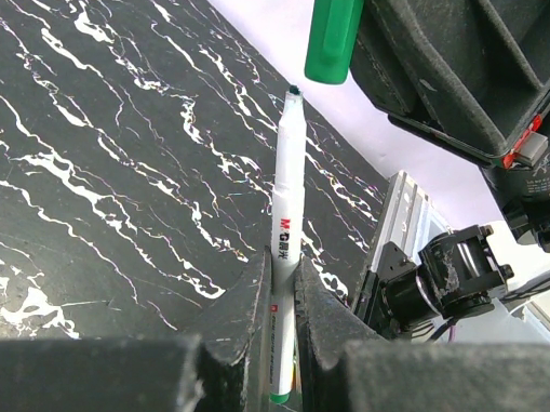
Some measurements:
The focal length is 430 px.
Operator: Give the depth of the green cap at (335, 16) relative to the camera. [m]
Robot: 0.094 m.
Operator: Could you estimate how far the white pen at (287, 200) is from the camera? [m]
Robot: 0.127 m.
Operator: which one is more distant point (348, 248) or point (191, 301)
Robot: Point (348, 248).
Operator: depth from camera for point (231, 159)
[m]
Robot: 0.485 m.
